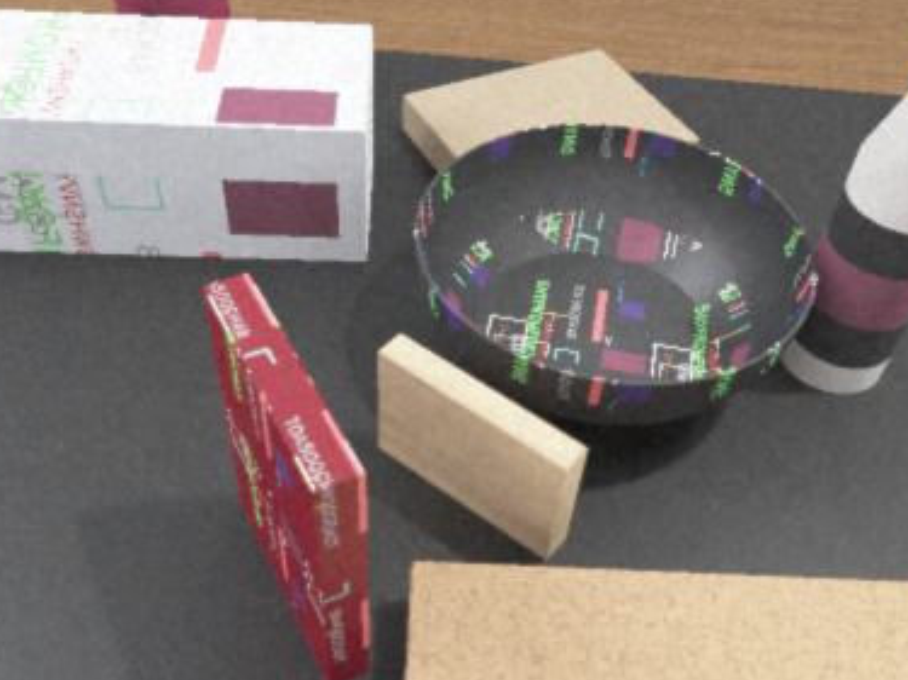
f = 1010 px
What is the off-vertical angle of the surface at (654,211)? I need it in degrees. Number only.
34
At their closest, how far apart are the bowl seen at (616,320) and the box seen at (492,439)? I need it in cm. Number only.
1.4
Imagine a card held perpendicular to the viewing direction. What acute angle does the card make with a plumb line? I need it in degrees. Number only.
45
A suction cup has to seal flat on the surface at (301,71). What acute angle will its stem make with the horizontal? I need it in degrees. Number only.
90
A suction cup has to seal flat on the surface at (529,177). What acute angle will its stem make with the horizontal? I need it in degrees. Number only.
22
